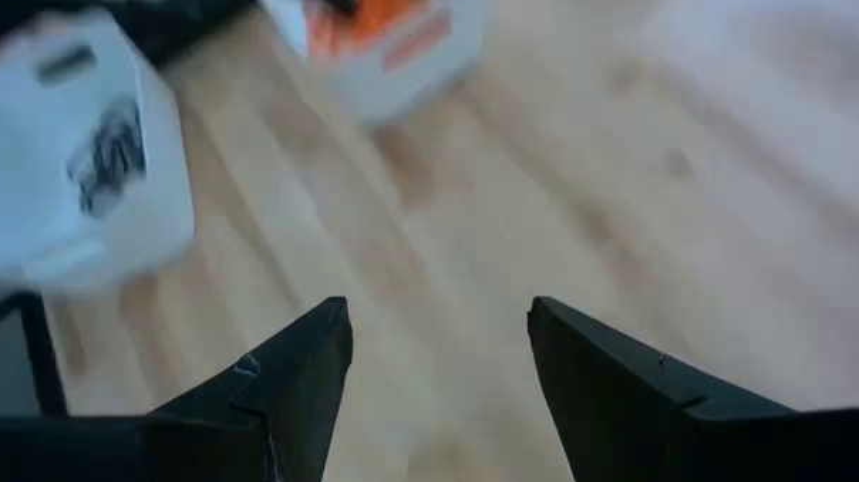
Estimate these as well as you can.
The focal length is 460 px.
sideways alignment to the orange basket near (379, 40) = left by 2.8 centimeters
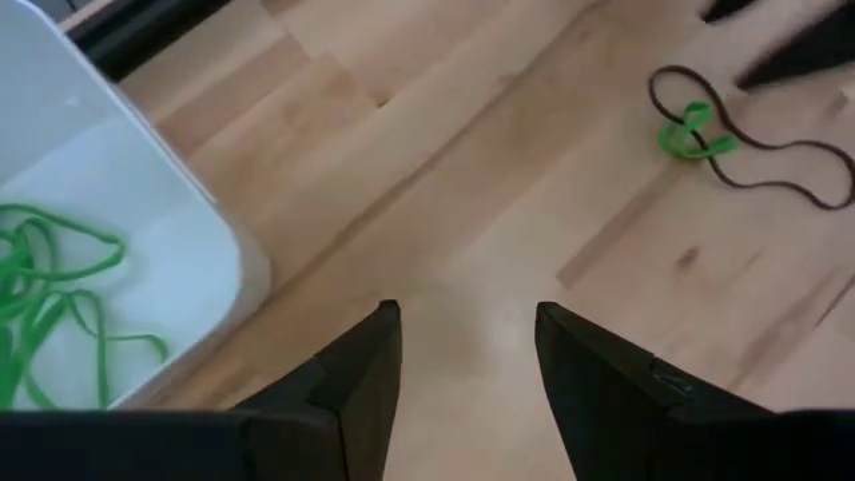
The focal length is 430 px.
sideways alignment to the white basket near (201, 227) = left by 12.6 centimeters
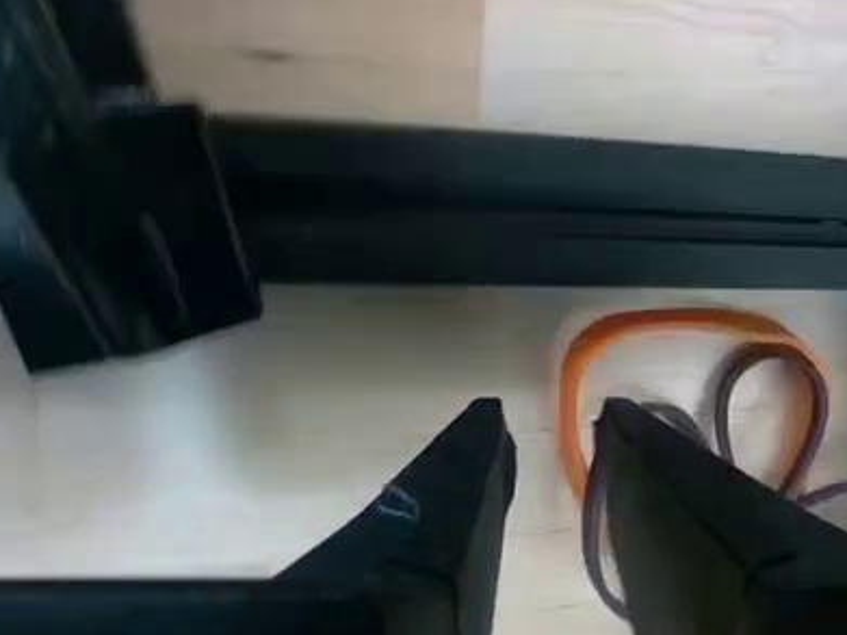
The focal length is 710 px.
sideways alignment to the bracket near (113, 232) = left by 5.2 centimeters
